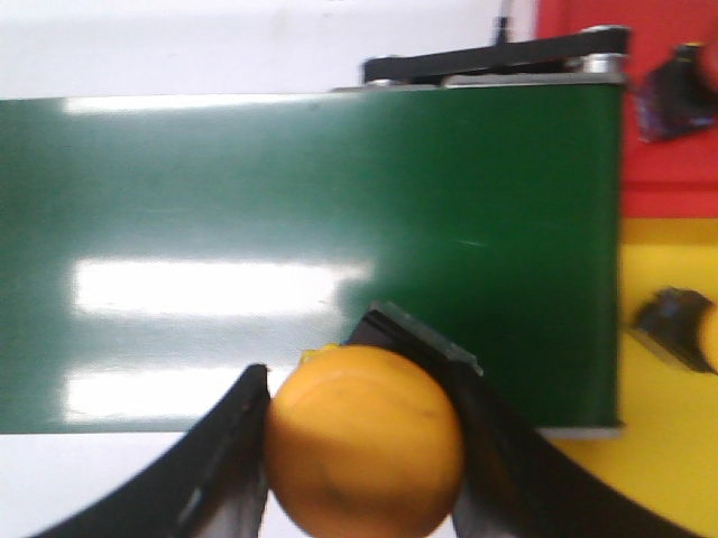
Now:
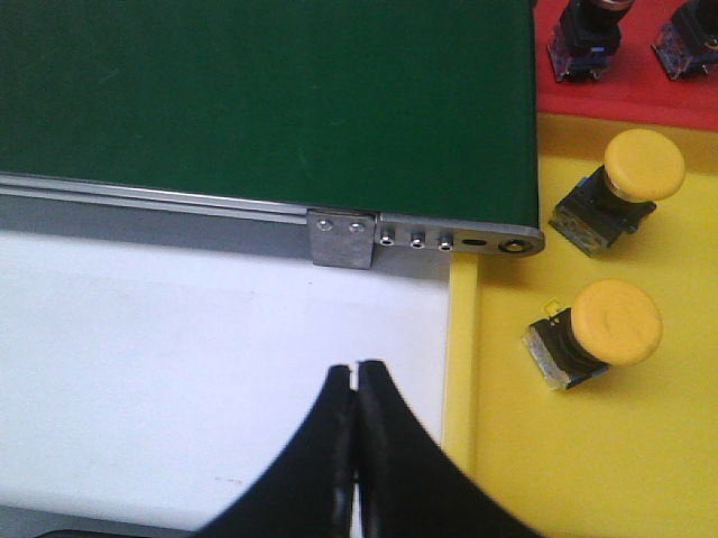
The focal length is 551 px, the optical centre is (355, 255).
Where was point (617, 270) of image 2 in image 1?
[711, 380]
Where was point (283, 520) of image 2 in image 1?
on the gripper
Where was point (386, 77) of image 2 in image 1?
[444, 248]
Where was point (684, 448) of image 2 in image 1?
out of view
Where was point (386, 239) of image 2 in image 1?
hidden
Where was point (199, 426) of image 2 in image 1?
out of view
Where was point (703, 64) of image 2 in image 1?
out of view
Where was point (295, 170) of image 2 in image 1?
hidden
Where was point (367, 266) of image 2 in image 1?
hidden
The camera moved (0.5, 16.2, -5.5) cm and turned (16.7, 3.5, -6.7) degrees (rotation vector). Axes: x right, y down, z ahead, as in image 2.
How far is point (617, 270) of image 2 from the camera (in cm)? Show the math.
Match in image 1: (711, 380)
Lens distortion: small
Corrected for the turn = (711, 380) rotated by (-16.7, -3.5, 6.7) degrees = (679, 602)
Shift in y = 602 − 270 = 332 px
Pixels from centre = 602 − 255 = 347 px
Depth = (focal length × move down − pixels from centre × move ahead) / shift = (551 × 16.2 − 347 × (-5.5)) / 332 = (8926.2 − (-1908.5)) / 332 = 10834.7 / 332 = 32.6 cm
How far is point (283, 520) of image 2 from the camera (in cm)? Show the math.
Match in image 1: it moves with the camera, so can't triangulate
Estimated depth ≈ 6.3 cm
